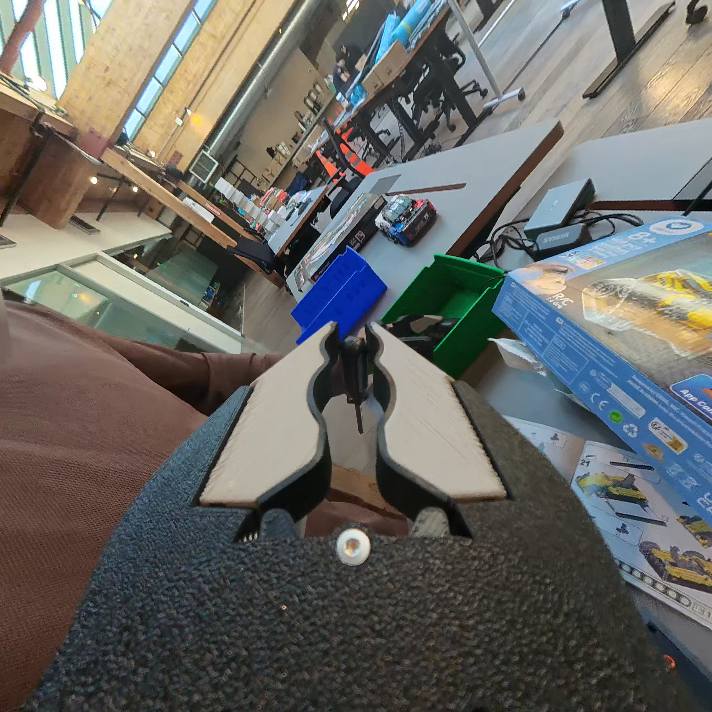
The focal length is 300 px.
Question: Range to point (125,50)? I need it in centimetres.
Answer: approx. 361.9 cm

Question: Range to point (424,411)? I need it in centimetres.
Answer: approx. 8.6 cm

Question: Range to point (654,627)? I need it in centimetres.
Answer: approx. 24.4 cm

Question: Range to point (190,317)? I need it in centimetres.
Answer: approx. 490.8 cm

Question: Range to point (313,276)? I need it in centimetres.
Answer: approx. 111.7 cm

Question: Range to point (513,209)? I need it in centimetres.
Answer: approx. 74.9 cm

